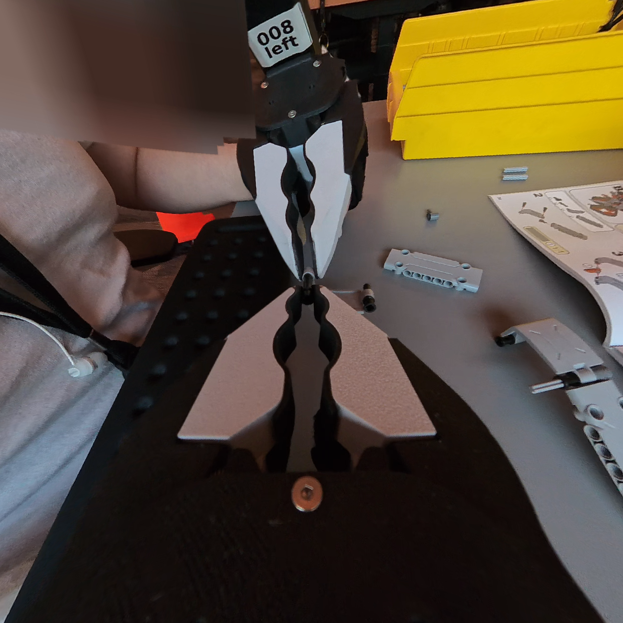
1. Order the surface at (x=583, y=45) and the surface at (x=604, y=590) by distance to the camera: which is closest?
Weighing the surface at (x=583, y=45) against the surface at (x=604, y=590) for camera distance, the nearer is the surface at (x=604, y=590).
2. Do you think the surface at (x=600, y=511) or the surface at (x=511, y=27) is closer to the camera?
Of the surface at (x=600, y=511) and the surface at (x=511, y=27), nearest the camera position is the surface at (x=600, y=511).
3. I'd like the distance from the camera to the surface at (x=513, y=225).
From the lens, the surface at (x=513, y=225) is about 23.9 cm away.
4. Which of the surface at (x=606, y=409) and the surface at (x=472, y=46) is at the greater distance from the camera?
Of the surface at (x=606, y=409) and the surface at (x=472, y=46), the more distant from the viewpoint is the surface at (x=472, y=46).
5. How far is the surface at (x=606, y=409) located from the surface at (x=600, y=511)?
The Euclidean distance from the surface at (x=606, y=409) to the surface at (x=600, y=511) measures 4.6 cm.
6. What is the true 3D distance from the surface at (x=511, y=27) to the surface at (x=583, y=45)?
Going straight from the surface at (x=511, y=27) to the surface at (x=583, y=45) covers 20.3 cm.
7. Length of the straight line joining the surface at (x=513, y=225) and the surface at (x=472, y=46)?
The surface at (x=513, y=225) and the surface at (x=472, y=46) are 33.6 cm apart.
